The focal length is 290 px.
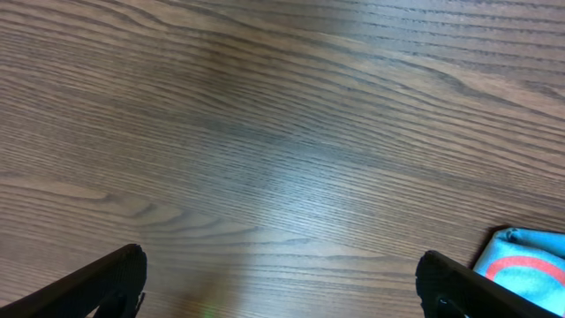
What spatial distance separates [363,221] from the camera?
0.240m

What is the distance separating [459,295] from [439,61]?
0.495 feet

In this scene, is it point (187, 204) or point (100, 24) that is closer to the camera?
point (100, 24)

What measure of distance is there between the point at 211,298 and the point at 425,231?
224mm

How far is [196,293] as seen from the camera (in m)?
0.304

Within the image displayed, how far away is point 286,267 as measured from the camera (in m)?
0.273

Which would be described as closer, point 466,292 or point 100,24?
point 466,292

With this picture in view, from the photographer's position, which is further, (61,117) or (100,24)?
(61,117)

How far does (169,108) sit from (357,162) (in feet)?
0.477

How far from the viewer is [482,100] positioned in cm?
18.6

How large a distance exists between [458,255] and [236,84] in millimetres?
234

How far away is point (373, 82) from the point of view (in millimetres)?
188

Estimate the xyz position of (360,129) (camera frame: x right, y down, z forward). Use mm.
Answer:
(55, -21, 203)

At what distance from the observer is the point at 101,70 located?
202 mm

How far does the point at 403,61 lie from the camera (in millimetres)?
180

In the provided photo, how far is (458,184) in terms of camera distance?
0.215m

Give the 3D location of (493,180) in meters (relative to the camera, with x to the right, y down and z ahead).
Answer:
(0.156, 0.016, 0.211)
